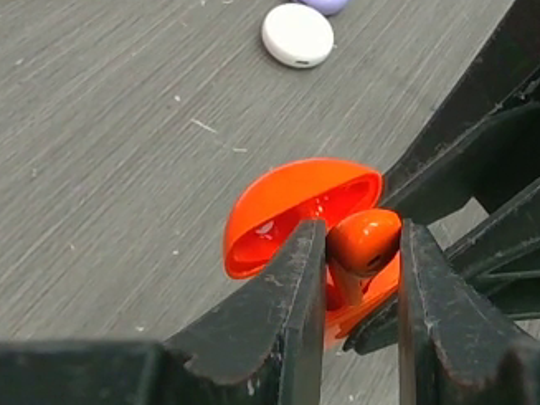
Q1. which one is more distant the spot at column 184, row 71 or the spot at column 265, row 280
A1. The spot at column 184, row 71

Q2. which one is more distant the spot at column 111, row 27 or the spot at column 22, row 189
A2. The spot at column 111, row 27

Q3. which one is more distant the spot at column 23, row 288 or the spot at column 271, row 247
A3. The spot at column 23, row 288

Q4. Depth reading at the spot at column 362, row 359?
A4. Approx. 347 mm

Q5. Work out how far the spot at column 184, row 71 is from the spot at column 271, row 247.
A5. Approx. 277 mm

